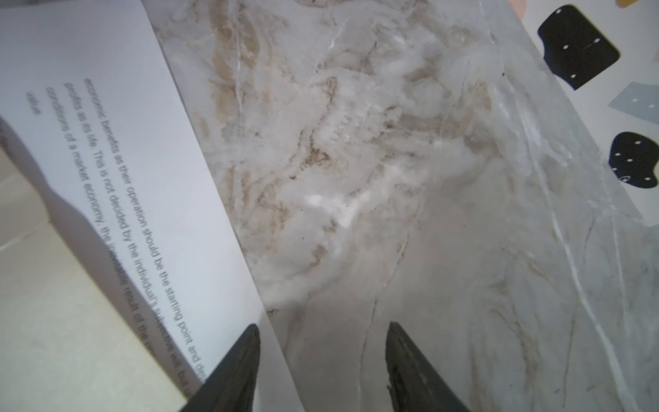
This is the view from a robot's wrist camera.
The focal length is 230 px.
Q: Which one is deeper in the image, pixel (547, 204) or pixel (380, 230)?
A: pixel (547, 204)
Q: In three-dimensional space, how far apart are pixel (444, 372) and pixel (380, 230), in cm?
A: 7.5 cm
Q: How much farther from the camera is pixel (550, 114) than pixel (444, 372), in cm?
A: 4.8 cm
Q: is the camera less than 5 cm away from pixel (98, 232)
A: no
Q: Depth estimate for pixel (411, 183), please. Measure in cm.
A: 12.8 cm
Q: Depth to pixel (55, 335), please. Measure in cm.
A: 8.0 cm
Q: What's the 3D distance pixel (98, 232) to pixel (550, 114), in cm?
A: 27.0 cm
